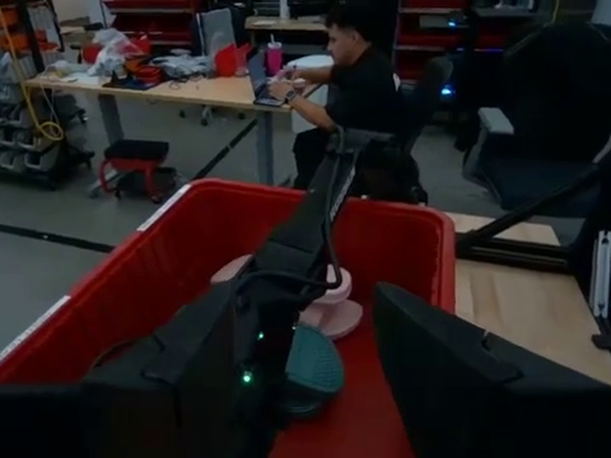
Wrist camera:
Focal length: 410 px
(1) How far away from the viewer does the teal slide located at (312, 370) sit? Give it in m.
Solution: About 0.56 metres.
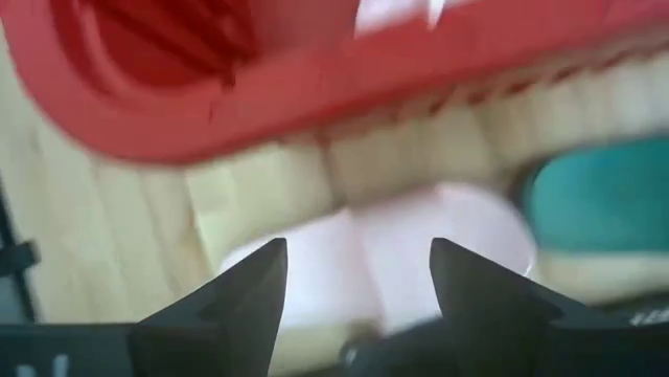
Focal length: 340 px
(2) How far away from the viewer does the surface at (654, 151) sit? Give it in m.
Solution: About 0.23 metres.
